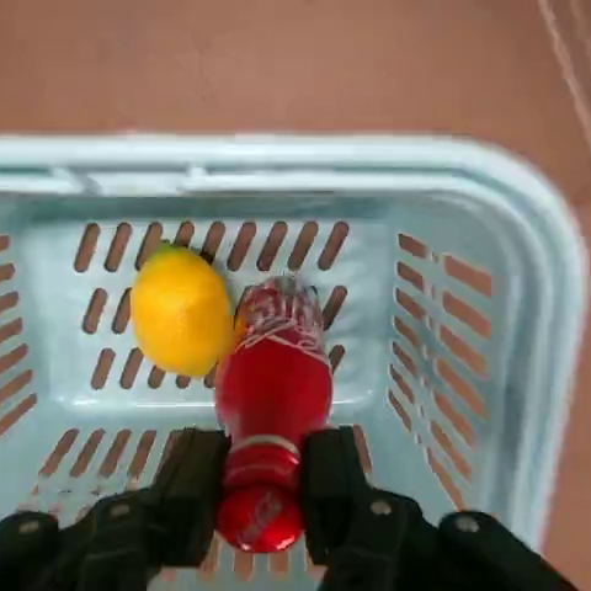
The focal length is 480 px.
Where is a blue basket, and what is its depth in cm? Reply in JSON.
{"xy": [270, 154], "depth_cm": 15.3}
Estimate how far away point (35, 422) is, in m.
0.338
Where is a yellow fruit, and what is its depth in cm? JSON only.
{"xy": [180, 308], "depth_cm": 29.4}
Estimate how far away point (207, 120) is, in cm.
31.6
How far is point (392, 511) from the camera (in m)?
0.099
